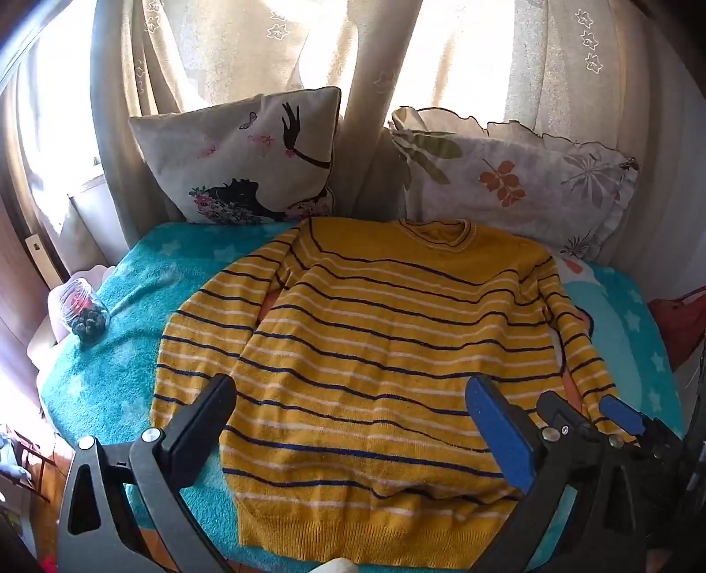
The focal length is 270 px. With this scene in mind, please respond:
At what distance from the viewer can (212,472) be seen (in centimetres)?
19.8

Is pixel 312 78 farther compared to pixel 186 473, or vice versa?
pixel 312 78

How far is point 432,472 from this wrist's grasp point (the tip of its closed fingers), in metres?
0.123

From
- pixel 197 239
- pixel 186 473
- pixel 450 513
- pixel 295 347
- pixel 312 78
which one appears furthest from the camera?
pixel 197 239

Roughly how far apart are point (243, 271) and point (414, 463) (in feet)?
1.065

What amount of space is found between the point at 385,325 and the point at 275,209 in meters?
0.273

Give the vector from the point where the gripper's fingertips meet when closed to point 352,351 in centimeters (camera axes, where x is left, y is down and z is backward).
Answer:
(-0.1, 2.6, -16.0)

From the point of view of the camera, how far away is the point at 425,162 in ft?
1.193

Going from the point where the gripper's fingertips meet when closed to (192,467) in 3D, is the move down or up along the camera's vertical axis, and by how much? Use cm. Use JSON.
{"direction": "down", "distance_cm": 2.5}

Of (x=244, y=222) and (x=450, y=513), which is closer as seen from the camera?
(x=450, y=513)

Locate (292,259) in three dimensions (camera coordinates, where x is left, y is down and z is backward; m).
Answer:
(0.087, -0.054, -0.396)

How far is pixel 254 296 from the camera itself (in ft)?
1.137

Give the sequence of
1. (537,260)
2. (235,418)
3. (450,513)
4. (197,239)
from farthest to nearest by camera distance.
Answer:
1. (197,239)
2. (537,260)
3. (235,418)
4. (450,513)

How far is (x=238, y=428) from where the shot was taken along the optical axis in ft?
0.710

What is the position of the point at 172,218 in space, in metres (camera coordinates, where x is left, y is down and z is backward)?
(0.443, -0.191, -0.547)

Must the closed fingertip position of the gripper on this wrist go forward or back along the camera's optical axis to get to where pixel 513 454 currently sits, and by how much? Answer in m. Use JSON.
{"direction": "back", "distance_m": 0.063}

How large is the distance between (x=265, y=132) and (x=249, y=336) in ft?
0.878

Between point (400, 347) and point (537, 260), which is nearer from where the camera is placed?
point (400, 347)

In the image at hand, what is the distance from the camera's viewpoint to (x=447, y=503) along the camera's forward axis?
0.172 m

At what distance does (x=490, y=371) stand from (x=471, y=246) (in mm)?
231

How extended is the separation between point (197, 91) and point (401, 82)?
1.153ft

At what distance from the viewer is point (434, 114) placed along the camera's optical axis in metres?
0.321

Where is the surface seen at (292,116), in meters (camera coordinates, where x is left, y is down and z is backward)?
(0.075, -0.230, -0.288)

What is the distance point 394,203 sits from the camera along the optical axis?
19.01 inches

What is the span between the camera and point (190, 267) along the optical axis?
15.18 inches

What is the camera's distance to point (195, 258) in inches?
16.75

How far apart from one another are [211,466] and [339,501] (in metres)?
0.131
